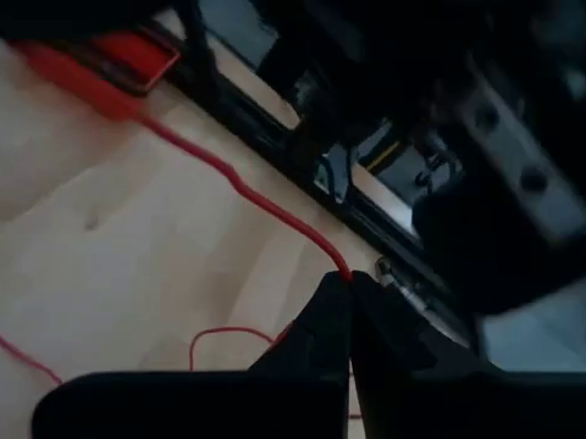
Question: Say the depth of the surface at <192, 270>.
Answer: Approx. 13.8 in

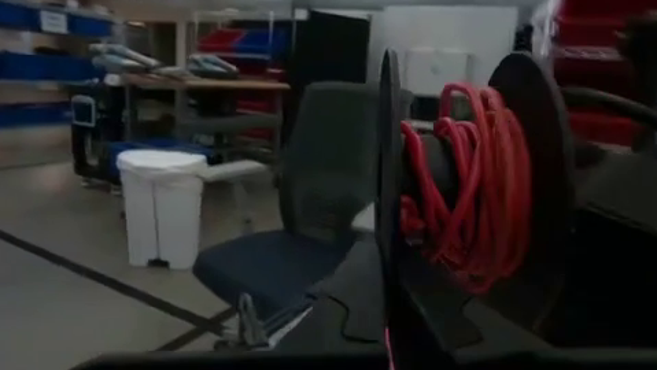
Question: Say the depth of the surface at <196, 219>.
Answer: Approx. 96.5 in

